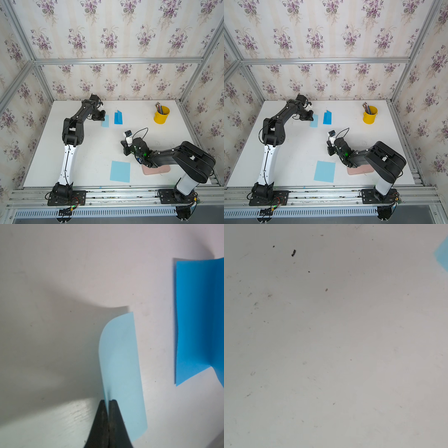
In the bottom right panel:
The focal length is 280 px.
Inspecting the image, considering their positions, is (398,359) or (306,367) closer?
(398,359)

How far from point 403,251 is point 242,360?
0.179 metres

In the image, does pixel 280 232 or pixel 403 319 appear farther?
pixel 280 232

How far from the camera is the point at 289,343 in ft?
0.918

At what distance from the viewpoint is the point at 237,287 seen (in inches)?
15.03

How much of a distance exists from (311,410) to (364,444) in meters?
0.053

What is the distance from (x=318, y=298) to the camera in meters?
0.306

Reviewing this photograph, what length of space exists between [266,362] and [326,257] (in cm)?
13.7

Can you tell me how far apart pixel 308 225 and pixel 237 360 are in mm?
206

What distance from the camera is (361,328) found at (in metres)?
0.251

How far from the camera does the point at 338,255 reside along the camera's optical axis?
0.343 meters

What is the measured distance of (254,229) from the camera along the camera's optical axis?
47.6 cm

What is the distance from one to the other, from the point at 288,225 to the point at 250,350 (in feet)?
0.697

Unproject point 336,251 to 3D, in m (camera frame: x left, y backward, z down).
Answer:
(-0.005, -0.350, -0.088)

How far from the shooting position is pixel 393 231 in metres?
0.331

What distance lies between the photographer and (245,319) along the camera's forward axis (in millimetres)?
333

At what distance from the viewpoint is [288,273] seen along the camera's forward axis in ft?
1.184

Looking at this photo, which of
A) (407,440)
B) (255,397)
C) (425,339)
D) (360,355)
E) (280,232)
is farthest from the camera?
(280,232)

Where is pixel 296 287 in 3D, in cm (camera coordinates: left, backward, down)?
(3.4, -33.4, -4.5)

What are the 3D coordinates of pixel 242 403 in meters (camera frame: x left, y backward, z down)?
(0.067, -0.256, 0.050)

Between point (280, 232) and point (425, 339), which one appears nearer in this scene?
point (425, 339)

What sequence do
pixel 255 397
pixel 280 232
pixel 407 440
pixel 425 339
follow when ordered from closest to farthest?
1. pixel 407 440
2. pixel 425 339
3. pixel 255 397
4. pixel 280 232

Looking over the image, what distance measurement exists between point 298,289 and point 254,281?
6.9 cm
